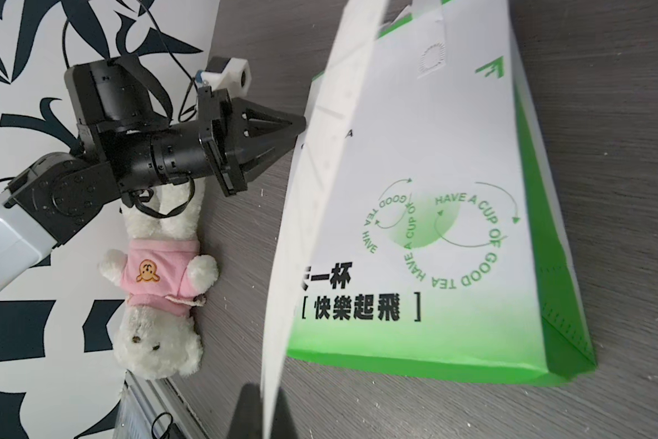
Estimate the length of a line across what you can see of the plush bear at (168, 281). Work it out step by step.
True size: about 15.3 cm
Edges: (123, 289), (217, 273)
Size in pixels = sqrt((217 - 123)^2 + (289 - 273)^2) = 95 px
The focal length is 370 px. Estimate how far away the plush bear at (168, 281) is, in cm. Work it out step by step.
Depth = focal length * true size / size in pixels = 370 * 15.3 / 95 = 59.6 cm
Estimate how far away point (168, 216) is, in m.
0.525
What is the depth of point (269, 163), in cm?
37.6
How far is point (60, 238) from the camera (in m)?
0.333
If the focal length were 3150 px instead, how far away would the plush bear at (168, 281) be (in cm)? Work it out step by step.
Depth = focal length * true size / size in pixels = 3150 * 15.3 / 95 = 507.3 cm
